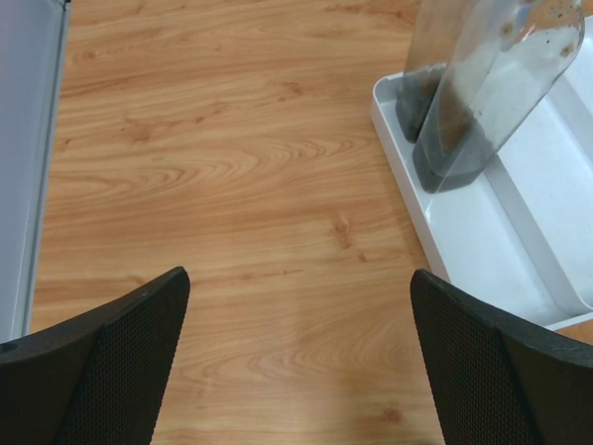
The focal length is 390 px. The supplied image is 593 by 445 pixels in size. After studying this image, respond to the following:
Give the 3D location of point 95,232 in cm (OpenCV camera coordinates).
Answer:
(-21.4, 1.1, 41.2)

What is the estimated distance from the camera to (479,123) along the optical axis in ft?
0.899

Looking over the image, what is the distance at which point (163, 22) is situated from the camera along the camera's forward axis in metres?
0.495

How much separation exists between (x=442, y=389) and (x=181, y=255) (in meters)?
0.322

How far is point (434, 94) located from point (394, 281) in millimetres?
170

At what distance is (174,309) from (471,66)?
230 millimetres

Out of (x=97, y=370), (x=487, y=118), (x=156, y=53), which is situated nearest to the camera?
(x=97, y=370)

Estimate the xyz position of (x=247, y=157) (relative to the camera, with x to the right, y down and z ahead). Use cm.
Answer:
(-5.3, -7.1, 42.2)

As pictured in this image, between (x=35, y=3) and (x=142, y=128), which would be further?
(x=35, y=3)

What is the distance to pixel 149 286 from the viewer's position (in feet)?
0.403

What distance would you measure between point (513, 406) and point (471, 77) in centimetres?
22.8

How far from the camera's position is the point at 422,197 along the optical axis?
38.4 cm

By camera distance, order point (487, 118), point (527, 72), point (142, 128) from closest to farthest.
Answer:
1. point (527, 72)
2. point (487, 118)
3. point (142, 128)

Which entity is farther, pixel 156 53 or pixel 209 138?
pixel 156 53

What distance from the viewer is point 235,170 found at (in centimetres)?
41.8

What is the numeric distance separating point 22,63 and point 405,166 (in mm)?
495

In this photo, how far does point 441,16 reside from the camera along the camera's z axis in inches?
10.42

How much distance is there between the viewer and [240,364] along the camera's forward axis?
0.355m

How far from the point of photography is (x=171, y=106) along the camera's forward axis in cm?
45.3

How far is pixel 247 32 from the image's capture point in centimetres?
47.7

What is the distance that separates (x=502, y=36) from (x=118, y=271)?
15.01 inches

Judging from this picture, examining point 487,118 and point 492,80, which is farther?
point 487,118

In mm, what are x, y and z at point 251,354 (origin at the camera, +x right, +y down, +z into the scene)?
(-42, 122, 357)
